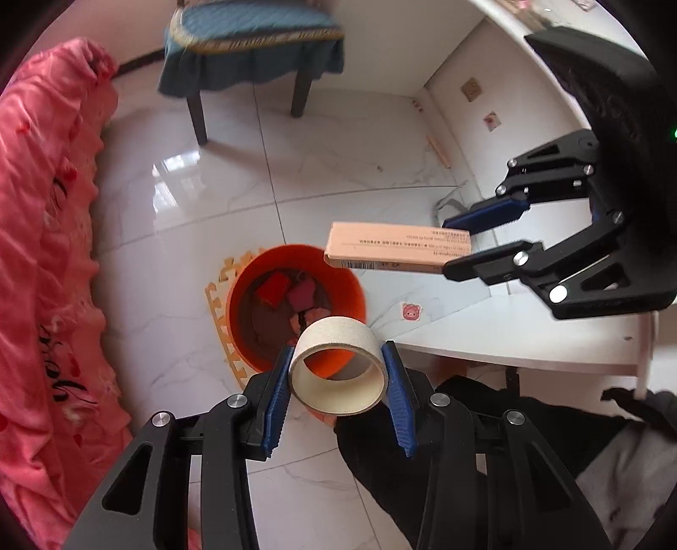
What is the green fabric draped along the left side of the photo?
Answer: It's pink, not green; bedding-like fabric
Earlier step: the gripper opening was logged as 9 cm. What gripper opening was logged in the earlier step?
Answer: The gripper opening was logged as 9 cm.
In this picture, how far from the camera is the surface at (325, 94)? Use m. Roughly is fine.
Answer: 0.81
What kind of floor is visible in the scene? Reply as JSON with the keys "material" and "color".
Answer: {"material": "tile", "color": "white"}
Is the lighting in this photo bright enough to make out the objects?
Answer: Yes, it's well lit
Identify the one closer to the camera: the floor @ (339, 169) or the point @ (521, 330).
Answer: point @ (521, 330)
